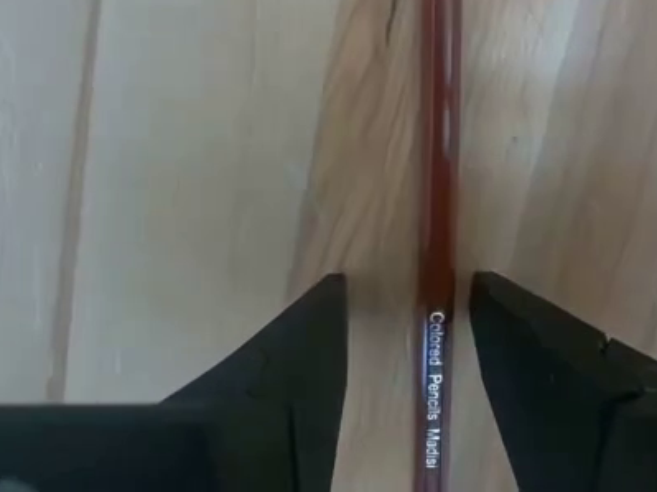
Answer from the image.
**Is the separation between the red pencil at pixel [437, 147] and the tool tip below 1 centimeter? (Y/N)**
N.

